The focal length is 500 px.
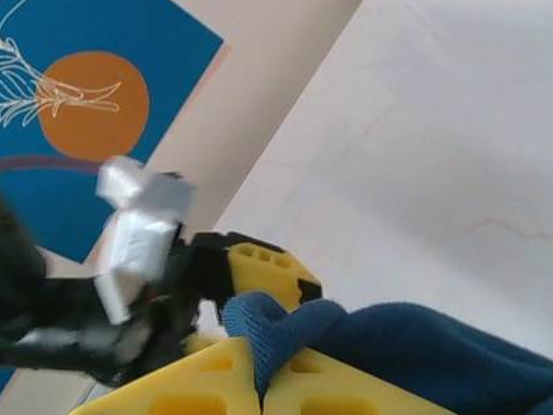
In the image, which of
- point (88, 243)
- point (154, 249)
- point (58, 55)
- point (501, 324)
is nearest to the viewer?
point (154, 249)

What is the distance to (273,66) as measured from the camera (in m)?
0.790

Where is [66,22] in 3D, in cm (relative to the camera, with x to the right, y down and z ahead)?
(-28.0, -24.7, 64.1)

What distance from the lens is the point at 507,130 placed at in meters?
0.451

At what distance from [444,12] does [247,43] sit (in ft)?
0.978

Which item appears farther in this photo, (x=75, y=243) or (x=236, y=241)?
(x=75, y=243)

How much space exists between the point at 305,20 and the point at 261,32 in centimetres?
7.7

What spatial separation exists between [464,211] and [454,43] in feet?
0.701

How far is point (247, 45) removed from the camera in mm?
759

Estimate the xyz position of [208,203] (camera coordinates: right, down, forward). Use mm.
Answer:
(-112, -7, 822)

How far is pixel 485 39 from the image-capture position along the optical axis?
0.520m

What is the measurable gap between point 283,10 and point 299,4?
30 mm

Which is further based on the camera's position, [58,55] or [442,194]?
[58,55]

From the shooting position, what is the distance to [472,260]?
0.423 meters

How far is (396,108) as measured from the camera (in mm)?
578

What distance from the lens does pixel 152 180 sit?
0.814 ft

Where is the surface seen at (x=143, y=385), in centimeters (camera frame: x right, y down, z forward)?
(-1.9, 2.6, 7.2)

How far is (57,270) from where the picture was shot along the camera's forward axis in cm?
75.5

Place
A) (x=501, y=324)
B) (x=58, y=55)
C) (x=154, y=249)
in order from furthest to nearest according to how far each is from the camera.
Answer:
(x=58, y=55) → (x=501, y=324) → (x=154, y=249)

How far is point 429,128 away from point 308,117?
22.6 centimetres

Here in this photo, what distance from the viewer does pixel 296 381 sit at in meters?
0.074

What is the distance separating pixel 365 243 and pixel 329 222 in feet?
0.224

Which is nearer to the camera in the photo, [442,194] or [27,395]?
[442,194]
